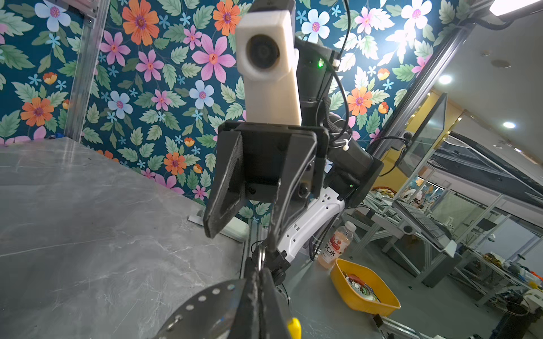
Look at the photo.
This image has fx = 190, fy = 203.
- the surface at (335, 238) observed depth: 29.0 inches
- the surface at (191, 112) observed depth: 27.1 inches
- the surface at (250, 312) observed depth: 2.6 inches
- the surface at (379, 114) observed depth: 26.2 inches
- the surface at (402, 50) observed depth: 23.8 inches
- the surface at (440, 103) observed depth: 20.0 inches
